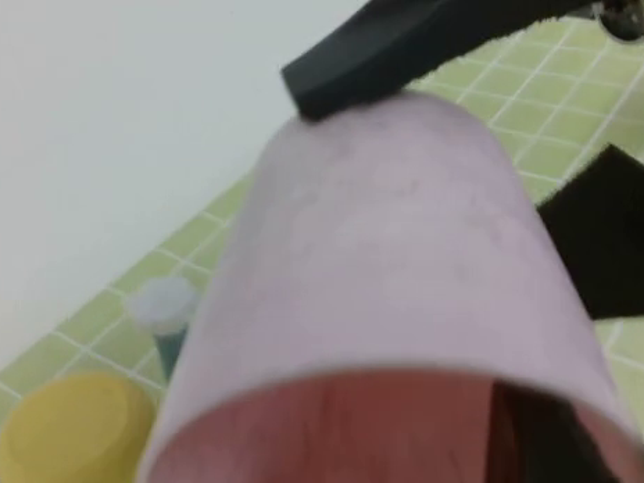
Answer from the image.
How distant is the yellow cup at [75, 453] from the spot at pixel [63, 38]?
273 millimeters.
Would the spot at pixel [151, 6] be farther from the viewpoint than the yellow cup at [75, 453]?
Yes.
Who is nearer to the camera, the spot at pixel [61, 442] or the spot at pixel [38, 56]?
The spot at pixel [61, 442].
Which would the camera see as farther away: the spot at pixel [70, 437] or the spot at pixel [603, 122]?
The spot at pixel [603, 122].
Where along the depth axis is the spot at pixel [63, 38], counting from the camera?
480 millimeters.
From where this photo was taken, how far away is the spot at pixel [167, 77]?
566 millimeters.
Please determine how far apart the spot at pixel [38, 56] and the spot at pixel [70, 437] are.
257 millimeters.
